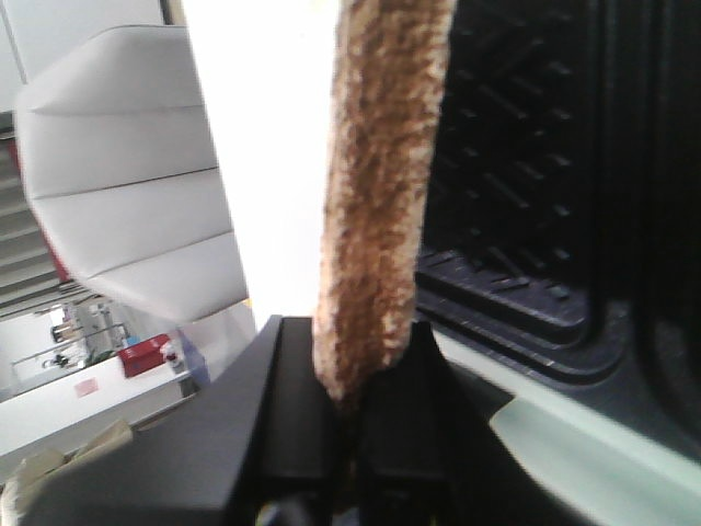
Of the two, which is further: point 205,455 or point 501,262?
point 501,262

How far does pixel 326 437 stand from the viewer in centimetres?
8.2

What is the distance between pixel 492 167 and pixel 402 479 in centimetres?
10.6

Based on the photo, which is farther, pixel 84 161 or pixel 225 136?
pixel 84 161

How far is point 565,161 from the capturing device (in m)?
0.136

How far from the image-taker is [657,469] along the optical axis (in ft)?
0.443

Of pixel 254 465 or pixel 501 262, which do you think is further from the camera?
pixel 501 262

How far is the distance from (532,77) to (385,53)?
7.6 centimetres

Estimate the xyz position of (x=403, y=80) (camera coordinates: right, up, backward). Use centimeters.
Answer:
(0.8, 2.3, -7.8)

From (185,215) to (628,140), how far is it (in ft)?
2.937

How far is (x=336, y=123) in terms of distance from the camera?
0.260 feet

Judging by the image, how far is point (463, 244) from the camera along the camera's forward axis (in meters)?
0.175

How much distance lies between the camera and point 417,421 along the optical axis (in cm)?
8.2

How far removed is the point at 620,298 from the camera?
133mm

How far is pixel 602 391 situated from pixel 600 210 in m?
0.050

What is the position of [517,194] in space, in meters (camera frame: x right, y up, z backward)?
(0.047, 0.012, -0.152)

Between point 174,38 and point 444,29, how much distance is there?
2.613ft

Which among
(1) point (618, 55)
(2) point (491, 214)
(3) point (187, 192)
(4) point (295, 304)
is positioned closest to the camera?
(1) point (618, 55)

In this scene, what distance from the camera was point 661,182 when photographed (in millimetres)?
119

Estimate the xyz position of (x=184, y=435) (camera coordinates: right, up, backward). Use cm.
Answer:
(-2.3, -2.7, -7.4)

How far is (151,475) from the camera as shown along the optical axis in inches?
2.58

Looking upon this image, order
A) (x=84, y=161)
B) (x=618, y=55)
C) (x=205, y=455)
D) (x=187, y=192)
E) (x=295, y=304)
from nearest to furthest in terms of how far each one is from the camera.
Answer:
(x=205, y=455)
(x=618, y=55)
(x=295, y=304)
(x=84, y=161)
(x=187, y=192)

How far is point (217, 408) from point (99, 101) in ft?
2.811
